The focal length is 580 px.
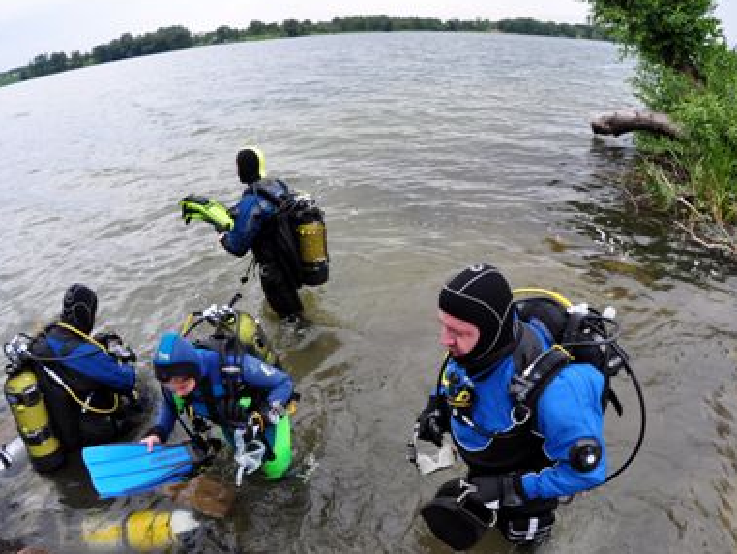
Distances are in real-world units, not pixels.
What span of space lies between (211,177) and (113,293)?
686cm

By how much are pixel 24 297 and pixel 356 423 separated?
25.7 ft

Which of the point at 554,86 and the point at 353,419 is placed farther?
the point at 554,86

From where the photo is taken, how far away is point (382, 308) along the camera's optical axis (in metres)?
8.52

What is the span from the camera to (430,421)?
4.14m

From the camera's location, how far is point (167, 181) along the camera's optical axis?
16775 millimetres

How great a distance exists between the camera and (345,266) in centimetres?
993

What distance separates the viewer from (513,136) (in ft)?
57.8

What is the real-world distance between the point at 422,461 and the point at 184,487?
2.84 m

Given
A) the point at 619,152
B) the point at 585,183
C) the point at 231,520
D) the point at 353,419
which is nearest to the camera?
the point at 231,520

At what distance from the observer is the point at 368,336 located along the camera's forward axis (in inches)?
311

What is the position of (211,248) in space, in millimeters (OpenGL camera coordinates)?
(-2841, 563, -11360)

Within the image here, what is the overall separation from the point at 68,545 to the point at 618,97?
27.4m

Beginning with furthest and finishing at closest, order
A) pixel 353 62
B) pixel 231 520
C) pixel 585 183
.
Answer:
1. pixel 353 62
2. pixel 585 183
3. pixel 231 520

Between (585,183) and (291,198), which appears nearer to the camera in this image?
(291,198)

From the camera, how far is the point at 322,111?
23855 mm

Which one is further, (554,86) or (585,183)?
(554,86)

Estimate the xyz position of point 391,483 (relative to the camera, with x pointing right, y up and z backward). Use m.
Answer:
(0.25, -1.90, -5.64)

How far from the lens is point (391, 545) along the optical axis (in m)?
5.03

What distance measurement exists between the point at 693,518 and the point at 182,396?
168 inches

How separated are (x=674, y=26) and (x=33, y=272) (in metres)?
15.5

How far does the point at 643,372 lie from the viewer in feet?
21.0

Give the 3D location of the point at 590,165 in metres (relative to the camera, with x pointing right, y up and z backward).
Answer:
(5.78, 2.89, -14.32)
